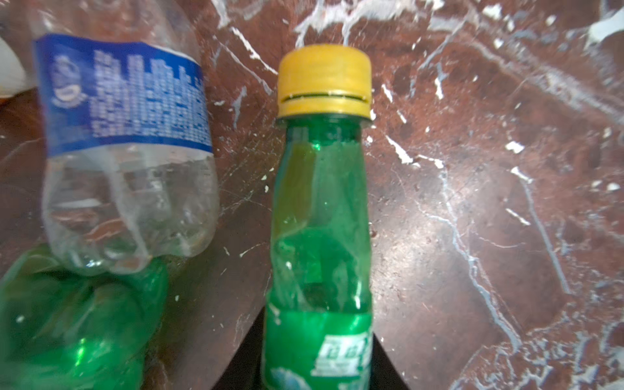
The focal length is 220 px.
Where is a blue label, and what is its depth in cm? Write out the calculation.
Position in the image: (120, 92)
Edge pixels: (121, 43), (124, 142)
Size in pixels = sqrt((124 - 121)^2 + (142 - 43)^2) = 99 px
Real size ≈ 3.9 cm
Depth = focal length * real size / size in pixels = 220 * 3.9 / 99 = 8.7 cm
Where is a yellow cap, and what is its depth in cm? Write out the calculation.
Position in the image: (323, 79)
Edge pixels: (278, 80), (371, 81)
Size in pixels = sqrt((371 - 278)^2 + (81 - 80)^2) = 93 px
Real size ≈ 2.9 cm
Depth = focal length * real size / size in pixels = 220 * 2.9 / 93 = 6.9 cm
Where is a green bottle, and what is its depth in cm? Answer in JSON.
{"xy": [79, 324], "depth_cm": 8.4}
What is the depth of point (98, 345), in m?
0.09
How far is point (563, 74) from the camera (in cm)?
11.5
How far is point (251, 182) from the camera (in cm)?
12.6
